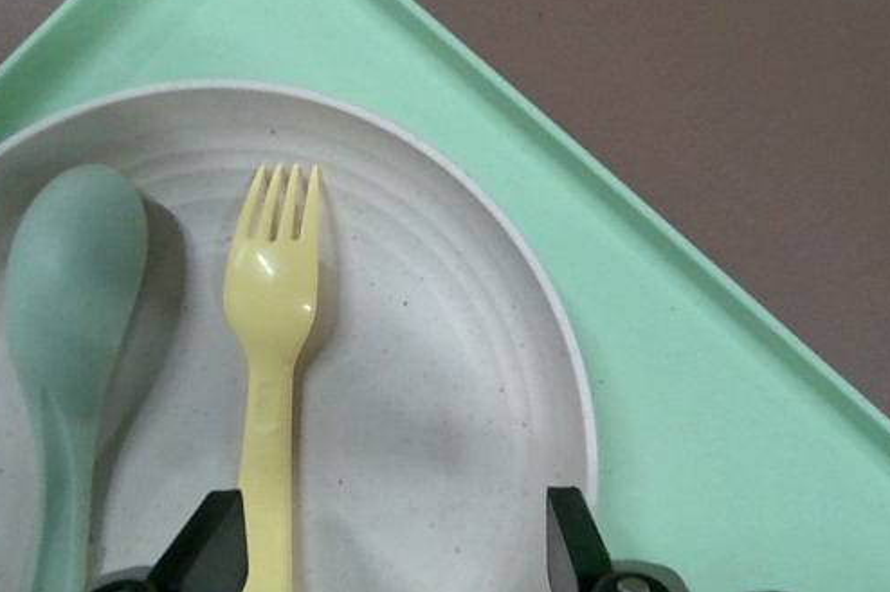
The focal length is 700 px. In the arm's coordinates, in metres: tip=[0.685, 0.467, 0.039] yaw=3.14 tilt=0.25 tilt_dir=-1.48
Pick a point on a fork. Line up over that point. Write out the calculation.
Fork: at (271, 267)
Spot straight below the gripper: (406, 492)
Gap right in the picture: about -0.032 m
Gap up in the picture: about 0.062 m
Picture right, in the arm's axes = (cos(yaw), sin(yaw)) = (cos(3.14), sin(3.14)) = (-1.000, 0.002)
Picture up, in the arm's axes = (-sin(yaw), cos(yaw)) = (-0.002, -1.000)
Move = gap right * picture right + gap up * picture up = -0.032 * (-1.000, 0.002) + 0.062 * (-0.002, -1.000) = (0.032, -0.062) m
Target = tip + move = (0.685, 0.467) + (0.032, -0.062) = (0.717, 0.405) m
Distance to move = sqrt(0.032^2 + (-0.062)^2) = 0.070 m
Lined up already (within 0.02 m)? 0.070 >= 0.02, so no
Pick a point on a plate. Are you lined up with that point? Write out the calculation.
Plate: at (444, 414)
Spot straight below the gripper: (406, 492)
Gap right in the picture: about 0.012 m
Gap up in the picture: about 0.022 m
Picture right, in the arm's axes = (cos(yaw), sin(yaw)) = (cos(3.14), sin(3.14)) = (-1.000, 0.002)
Picture up, in the arm's axes = (-sin(yaw), cos(yaw)) = (-0.002, -1.000)
Move = gap right * picture right + gap up * picture up = 0.012 * (-1.000, 0.002) + 0.022 * (-0.002, -1.000) = (-0.012, -0.022) m
Target = tip + move = (0.685, 0.467) + (-0.012, -0.022) = (0.673, 0.445) m
Distance to move = sqrt((-0.012)^2 + (-0.022)^2) = 0.025 m
Lined up (within 0.02 m)? 0.025 >= 0.02, so no
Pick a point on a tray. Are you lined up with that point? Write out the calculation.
Tray: at (752, 474)
Spot straight below the gripper: (406, 492)
Gap right in the picture: about 0.099 m
Gap up in the picture: about 0.003 m
Picture right, in the arm's axes = (cos(yaw), sin(yaw)) = (cos(3.14), sin(3.14)) = (-1.000, 0.002)
Picture up, in the arm's axes = (-sin(yaw), cos(yaw)) = (-0.002, -1.000)
Move = gap right * picture right + gap up * picture up = 0.099 * (-1.000, 0.002) + 0.003 * (-0.002, -1.000) = (-0.099, -0.003) m
Target = tip + move = (0.685, 0.467) + (-0.099, -0.003) = (0.586, 0.464) m
Distance to move = sqrt((-0.099)^2 + (-0.003)^2) = 0.099 m
Lined up (within 0.02 m)? 0.099 >= 0.02, so no
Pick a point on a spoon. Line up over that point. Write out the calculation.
Spoon: at (74, 267)
Spot straight below the gripper: (406, 492)
Gap right in the picture: about -0.076 m
Gap up in the picture: about 0.061 m
Picture right, in the arm's axes = (cos(yaw), sin(yaw)) = (cos(3.14), sin(3.14)) = (-1.000, 0.002)
Picture up, in the arm's axes = (-sin(yaw), cos(yaw)) = (-0.002, -1.000)
Move = gap right * picture right + gap up * picture up = -0.076 * (-1.000, 0.002) + 0.061 * (-0.002, -1.000) = (0.076, -0.061) m
Target = tip + move = (0.685, 0.467) + (0.076, -0.061) = (0.761, 0.406) m
Distance to move = sqrt(0.076^2 + (-0.061)^2) = 0.097 m
Lined up already (within 0.02 m)? 0.097 >= 0.02, so no
